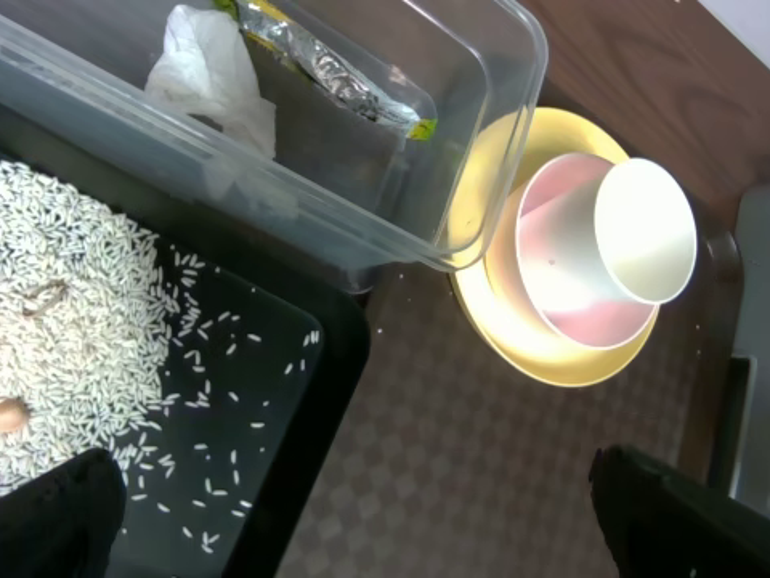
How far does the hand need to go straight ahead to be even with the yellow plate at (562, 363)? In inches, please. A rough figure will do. It's 9 in.
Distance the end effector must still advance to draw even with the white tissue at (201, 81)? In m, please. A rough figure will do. 0.20 m ahead.
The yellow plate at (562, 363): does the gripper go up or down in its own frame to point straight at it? To aim directly at the yellow plate at (562, 363), the end effector must shift, in its own frame, down.
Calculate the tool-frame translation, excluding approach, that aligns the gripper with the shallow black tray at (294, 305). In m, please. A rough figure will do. Move 0.03 m to the left and 0.06 m down.
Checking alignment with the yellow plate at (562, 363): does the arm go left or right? Should be right.
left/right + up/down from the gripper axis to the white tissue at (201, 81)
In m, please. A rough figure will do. The sideways and vertical offset from the gripper's axis to the white tissue at (201, 81) is 0.07 m to the left and 0.05 m up.
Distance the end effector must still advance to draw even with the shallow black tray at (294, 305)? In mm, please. Looks like 183 mm.
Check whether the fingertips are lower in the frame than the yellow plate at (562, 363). Yes.
